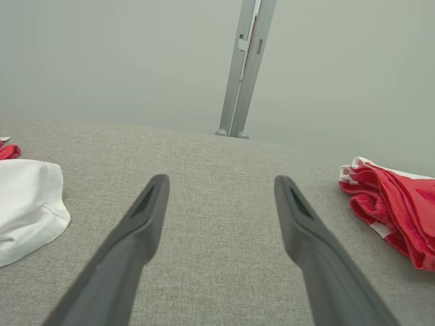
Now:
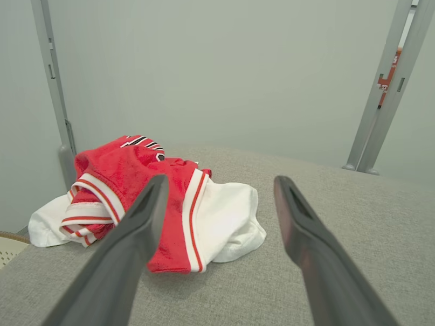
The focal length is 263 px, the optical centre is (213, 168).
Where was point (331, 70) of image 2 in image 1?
[192, 29]
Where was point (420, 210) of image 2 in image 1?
[260, 168]
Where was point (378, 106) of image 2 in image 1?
[242, 69]
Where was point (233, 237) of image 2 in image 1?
[3, 233]
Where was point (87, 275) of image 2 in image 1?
on the gripper
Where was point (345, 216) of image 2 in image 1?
[179, 184]
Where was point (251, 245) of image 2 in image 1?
[39, 239]
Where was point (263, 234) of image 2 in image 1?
[64, 220]
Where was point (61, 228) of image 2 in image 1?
out of view
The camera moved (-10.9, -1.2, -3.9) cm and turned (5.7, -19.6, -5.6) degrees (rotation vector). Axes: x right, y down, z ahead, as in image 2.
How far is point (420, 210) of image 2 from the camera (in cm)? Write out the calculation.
Match in image 1: (260, 168)
Lens distortion: too large to triangulate
Estimated depth ≈ 36.3 cm
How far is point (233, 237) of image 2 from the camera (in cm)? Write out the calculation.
Match in image 1: (3, 233)
Lens distortion: too large to triangulate
Estimated depth ≈ 26.6 cm
